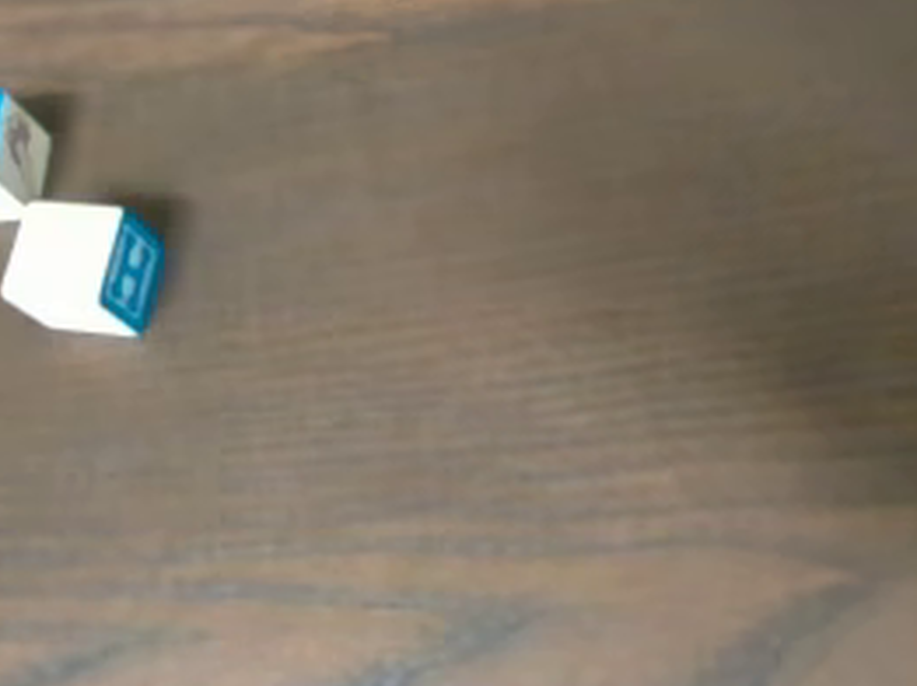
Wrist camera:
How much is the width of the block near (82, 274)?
Close to 0.042 m.
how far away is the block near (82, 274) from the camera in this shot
About 0.316 m from the camera.
